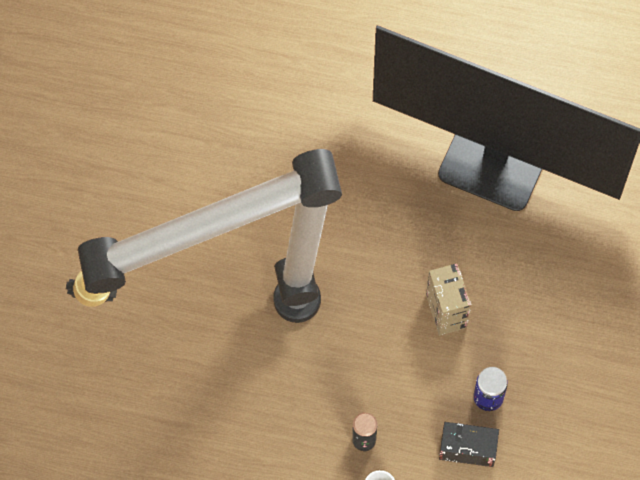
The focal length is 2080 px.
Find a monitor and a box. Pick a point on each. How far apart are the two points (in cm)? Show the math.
Monitor: at (500, 124), depth ≈ 462.2 cm
Box: at (469, 444), depth ≈ 453.7 cm
Offset in the image plane ≈ 70.6 cm
Depth offset = 462.2 − 453.7 = 8.5 cm
Total distance = √(offset in the image plane² + depth offset²) = √(70.6² + 8.5²) = 71.1 cm
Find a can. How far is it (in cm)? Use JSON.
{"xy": [364, 431], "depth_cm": 449.1}
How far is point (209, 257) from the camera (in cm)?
477.9
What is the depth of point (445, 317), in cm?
459.5
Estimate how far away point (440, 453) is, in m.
4.554
